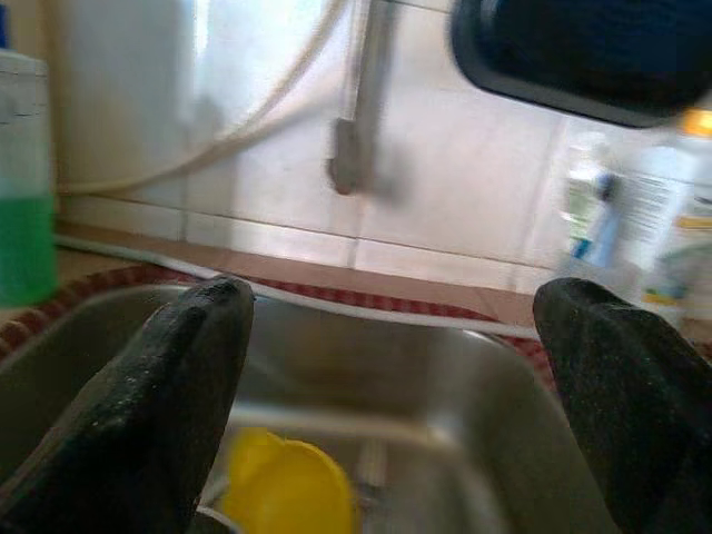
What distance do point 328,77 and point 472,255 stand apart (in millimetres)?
247

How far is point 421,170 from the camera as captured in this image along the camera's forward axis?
0.477m

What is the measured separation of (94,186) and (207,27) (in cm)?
19.9

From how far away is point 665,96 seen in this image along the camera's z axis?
1.366 feet

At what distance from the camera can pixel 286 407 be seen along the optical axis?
45.2 centimetres

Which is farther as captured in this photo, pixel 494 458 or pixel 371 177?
pixel 371 177

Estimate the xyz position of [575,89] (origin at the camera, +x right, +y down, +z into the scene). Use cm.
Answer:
(20.5, -16.2, 42.0)

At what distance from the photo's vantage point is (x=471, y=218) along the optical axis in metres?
0.497

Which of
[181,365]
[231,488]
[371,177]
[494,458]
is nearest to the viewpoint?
[181,365]

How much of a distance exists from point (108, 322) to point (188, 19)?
29.0 cm

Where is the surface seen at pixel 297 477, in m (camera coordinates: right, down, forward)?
(-0.048, 0.174, 0.358)

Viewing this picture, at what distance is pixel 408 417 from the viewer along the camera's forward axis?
0.462 metres

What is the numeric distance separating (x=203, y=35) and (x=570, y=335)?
1.483 ft

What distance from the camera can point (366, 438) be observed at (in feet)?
1.472

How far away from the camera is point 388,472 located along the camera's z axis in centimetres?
42.5

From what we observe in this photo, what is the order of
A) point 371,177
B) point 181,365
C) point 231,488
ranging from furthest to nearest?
point 371,177 > point 231,488 > point 181,365

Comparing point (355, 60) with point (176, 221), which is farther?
point (176, 221)

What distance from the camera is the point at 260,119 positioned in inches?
17.63

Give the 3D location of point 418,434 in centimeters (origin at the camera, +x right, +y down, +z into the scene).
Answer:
(6.3, 17.7, 45.8)

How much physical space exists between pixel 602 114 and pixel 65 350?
53.0 centimetres

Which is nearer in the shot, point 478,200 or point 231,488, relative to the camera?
point 231,488

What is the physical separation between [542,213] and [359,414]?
29.5 cm

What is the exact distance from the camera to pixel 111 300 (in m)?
0.388
